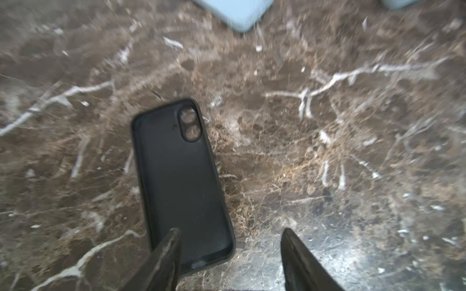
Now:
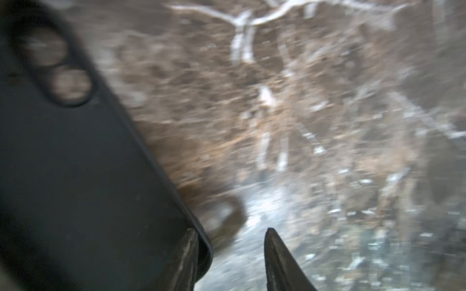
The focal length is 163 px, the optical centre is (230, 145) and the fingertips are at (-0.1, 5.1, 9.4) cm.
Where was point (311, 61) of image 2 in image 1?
[357, 111]
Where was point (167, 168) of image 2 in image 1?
[261, 180]
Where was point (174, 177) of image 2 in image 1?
[265, 186]
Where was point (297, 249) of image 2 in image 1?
[366, 260]
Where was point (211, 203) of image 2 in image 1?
[289, 207]
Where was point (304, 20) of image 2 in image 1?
[347, 87]
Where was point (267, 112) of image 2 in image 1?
[325, 147]
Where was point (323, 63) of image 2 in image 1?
[368, 111]
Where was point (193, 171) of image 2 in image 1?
[276, 183]
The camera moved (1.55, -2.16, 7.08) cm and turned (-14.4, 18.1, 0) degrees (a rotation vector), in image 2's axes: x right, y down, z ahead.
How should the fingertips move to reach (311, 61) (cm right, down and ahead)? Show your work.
Match in image 1: (357, 111)
Lens distortion: small
Corrected for the turn = (357, 111) rotated by (14.4, -18.1, 0) degrees = (295, 75)
Disparity in x = 295 - 311 = -16 px
Pixels from centre = 295 - 230 = 65 px
Depth = (focal length * move right - pixels from centre * move ahead) / disparity = (163 * 1.55 - 65 * 7.08) / (-16) = (252.65 - 460.2) / (-16) = -207.55 / (-16) = 13.0 cm
Right of the camera ≈ 6.4 cm
Down from the camera ≈ -6.2 cm
From the fingertips = (right, down, depth) - fingertips = (6.4, -6.2, 13.0) - (-0.1, 5.1, 9.4) = (6.5, -11.3, 3.6) cm
If I closed now, would that point be between the fingertips? no
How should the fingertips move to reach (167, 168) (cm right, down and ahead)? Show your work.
Match in image 1: (261, 180)
Lens distortion: small
Corrected for the turn = (261, 180) rotated by (14.4, -18.1, 0) degrees = (209, 138)
Disparity in x = 209 - 167 = 42 px
Pixels from centre = 209 - 230 = -21 px
Depth = (focal length * move right - pixels from centre * move ahead) / disparity = (163 * 1.55 - (-21) * 7.08) / 42 = (252.65 - (-148.68)) / 42 = 401.33 / 42 = 9.6 cm
Right of the camera = (x - centre x) * depth / focal length = (167 - 230) * 9.6 / 163 = -3.7 cm
Down from the camera = (y - centre y) * depth / focal length = (168 - 145) * 9.6 / 163 = 1.4 cm
From the fingertips = (right, down, depth) - fingertips = (-3.7, 1.4, 9.6) - (-0.1, 5.1, 9.4) = (-3.6, -3.7, 0.2) cm
If I closed now, would that point be between the fingertips? no
